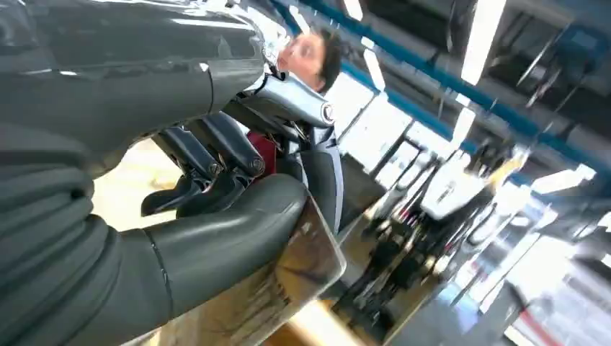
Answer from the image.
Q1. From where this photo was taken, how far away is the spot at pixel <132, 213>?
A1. 44.1 cm.

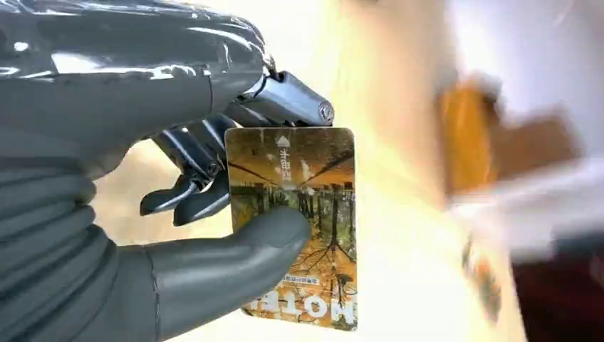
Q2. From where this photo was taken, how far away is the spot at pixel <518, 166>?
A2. 37.9 cm.

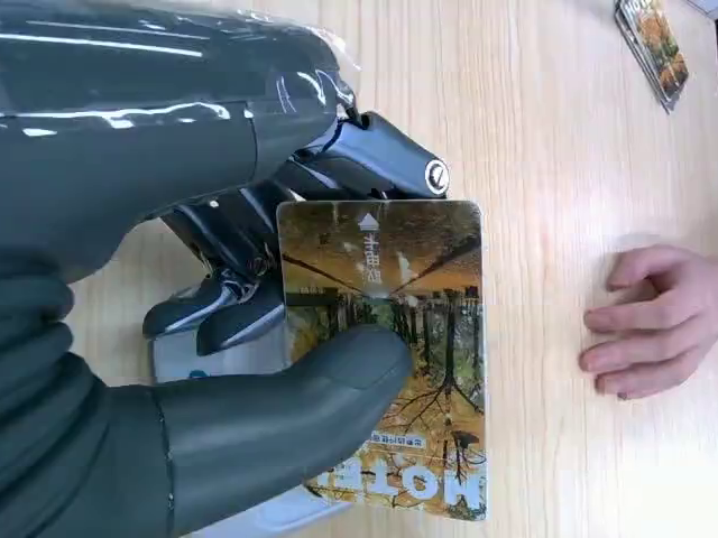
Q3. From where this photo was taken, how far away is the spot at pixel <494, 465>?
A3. 21.9 cm.

